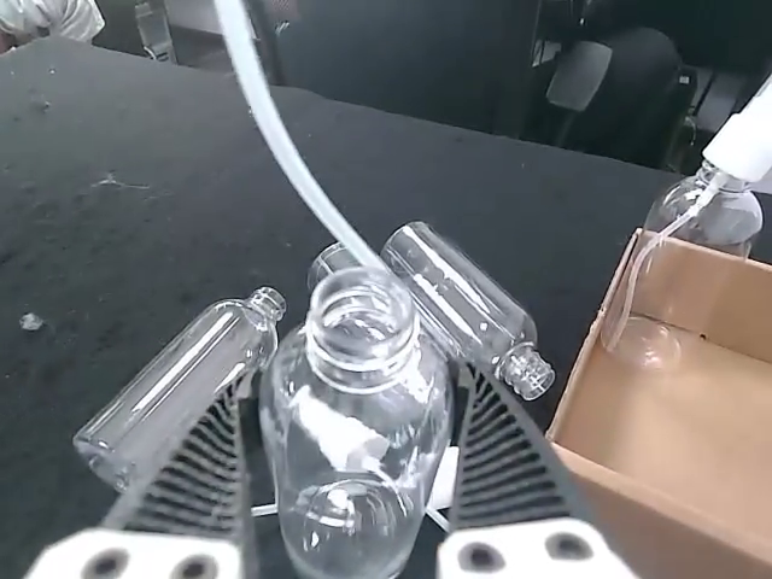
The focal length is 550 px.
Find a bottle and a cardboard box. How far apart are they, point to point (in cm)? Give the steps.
Bottle: pixel (215, 355), depth ≈ 25.0 cm
Cardboard box: pixel (666, 446), depth ≈ 23.6 cm
Difference across the image ≈ 20.2 cm
Depth difference = 25.0 − 23.6 = 1.4 cm
Total distance = √(difference across the image² + depth difference²) = √(20.2² + 1.4²) = 20.2 cm
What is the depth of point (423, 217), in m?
0.350
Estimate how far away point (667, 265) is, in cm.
24.7
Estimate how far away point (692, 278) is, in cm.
24.7
